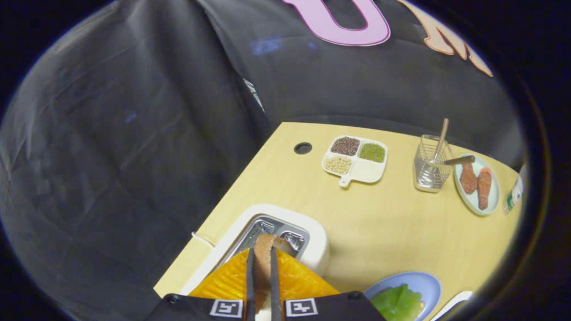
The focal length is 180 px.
The scene depth at point (168, 100) is 0.478 m.
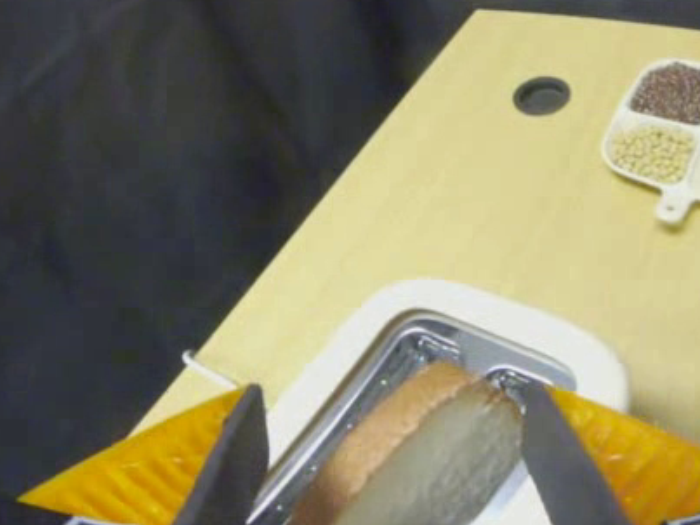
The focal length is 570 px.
The scene depth at point (190, 86) is 0.590 m.
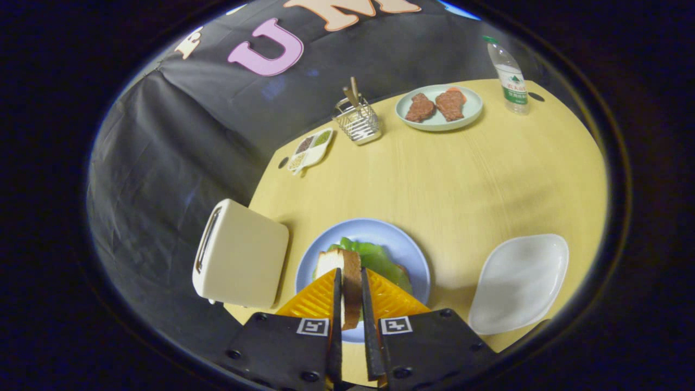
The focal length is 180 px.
The scene depth at point (410, 211) is 0.267 m.
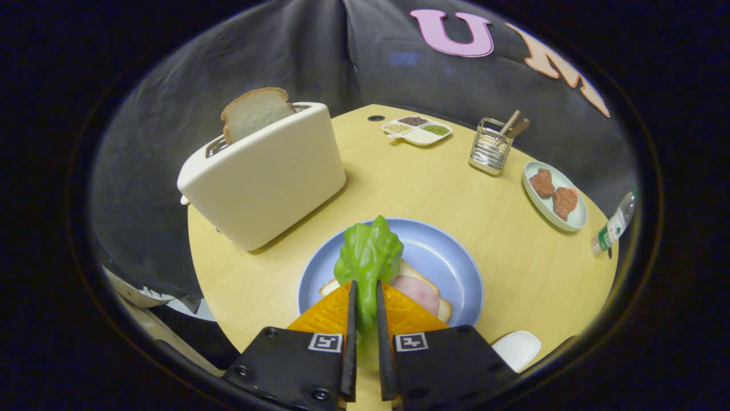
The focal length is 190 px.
The scene depth at point (274, 259) is 0.246 m.
